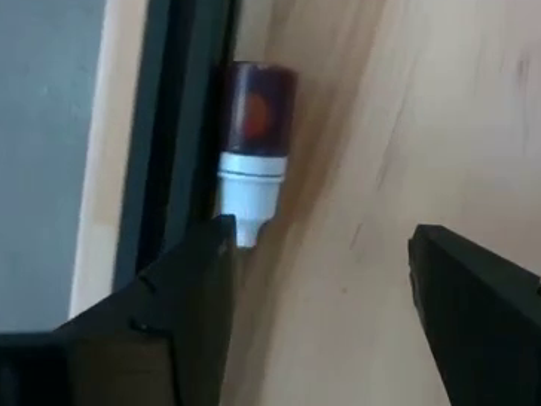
in-plane offset from the gripper axis to the small bottle at [262, 84] - 16 millimetres to the left, 30 millimetres up
the small bottle at [262, 84] axial distance ahead of gripper - 26 millimetres
